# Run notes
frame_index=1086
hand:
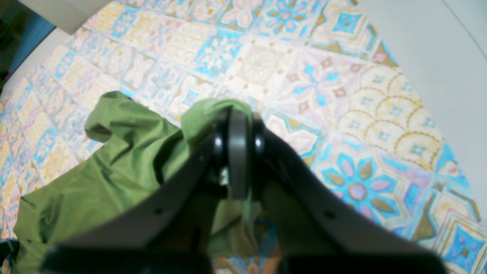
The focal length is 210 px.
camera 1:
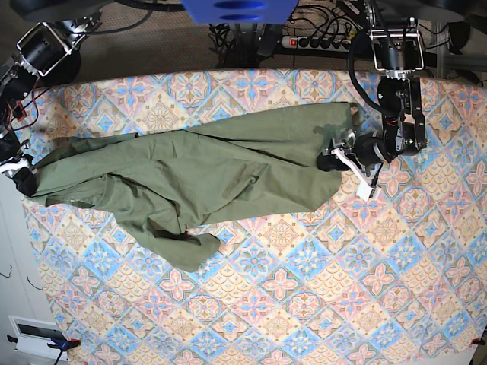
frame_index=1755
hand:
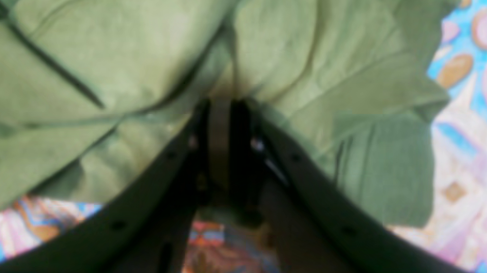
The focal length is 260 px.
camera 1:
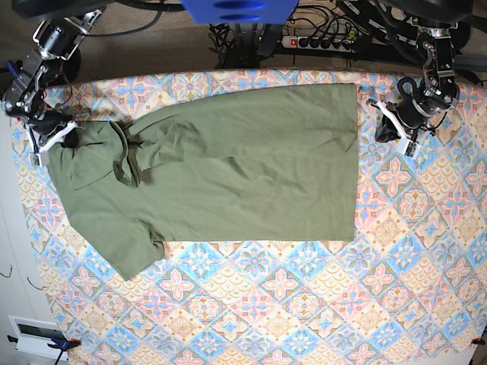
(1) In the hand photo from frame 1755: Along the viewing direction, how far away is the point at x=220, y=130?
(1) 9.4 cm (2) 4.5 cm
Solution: (1) 9.4 cm
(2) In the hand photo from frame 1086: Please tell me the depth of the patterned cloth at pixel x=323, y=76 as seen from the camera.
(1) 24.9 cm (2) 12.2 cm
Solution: (1) 24.9 cm
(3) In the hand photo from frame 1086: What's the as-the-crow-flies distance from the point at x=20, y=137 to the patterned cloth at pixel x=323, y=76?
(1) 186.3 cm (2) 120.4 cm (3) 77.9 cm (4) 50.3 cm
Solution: (3) 77.9 cm
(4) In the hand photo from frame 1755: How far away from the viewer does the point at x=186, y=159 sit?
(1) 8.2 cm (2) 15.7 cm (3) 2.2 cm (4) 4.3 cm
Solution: (1) 8.2 cm
